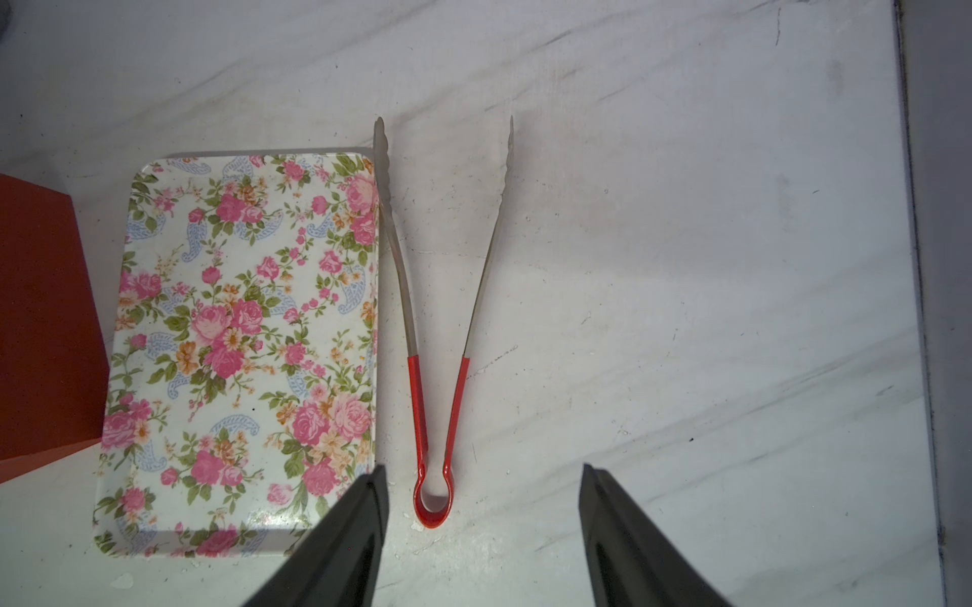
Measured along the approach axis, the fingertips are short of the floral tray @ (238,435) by 13.7 cm.
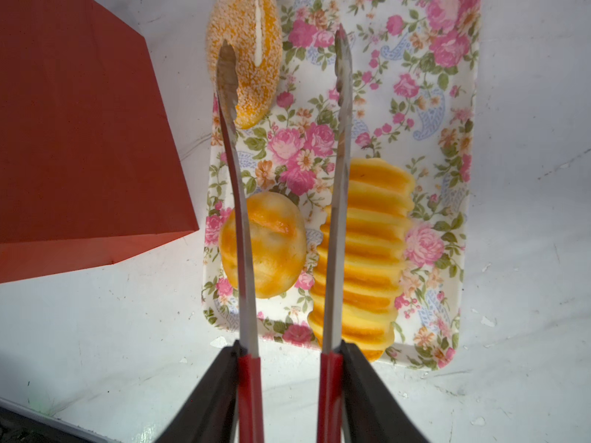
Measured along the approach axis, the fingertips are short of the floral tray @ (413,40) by 18.5 cm.
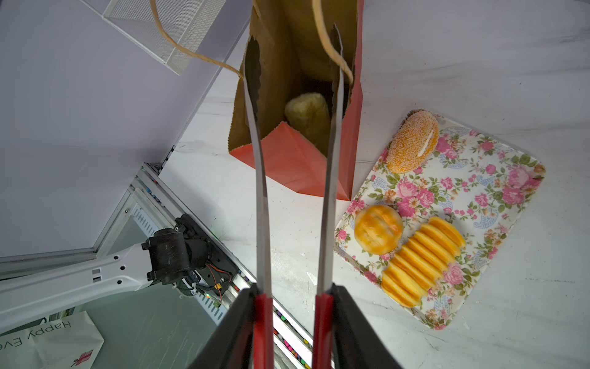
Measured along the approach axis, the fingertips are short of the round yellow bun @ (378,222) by 21.6 cm.
